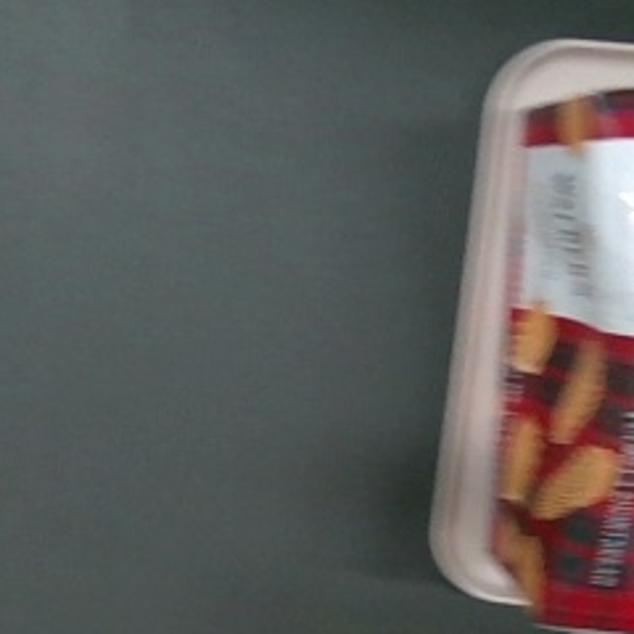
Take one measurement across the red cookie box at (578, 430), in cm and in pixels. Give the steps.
True span ≈ 20.0 cm
Edge pixels: (557, 624), (616, 91)
Apparent span = √((616 − 557)² + (624 − 91)²) = 536 px
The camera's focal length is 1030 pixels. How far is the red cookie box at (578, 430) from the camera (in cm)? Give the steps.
Distance = focal length × true span ÷ apparent span = 1030 × 20.0 ÷ 536 = 38.4 cm
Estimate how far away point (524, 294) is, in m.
0.458
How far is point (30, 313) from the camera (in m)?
0.500
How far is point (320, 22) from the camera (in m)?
0.469
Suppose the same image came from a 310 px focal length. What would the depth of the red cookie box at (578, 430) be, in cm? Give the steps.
Distance = focal length × true span ÷ apparent span = 310 × 20.0 ÷ 536 = 11.6 cm
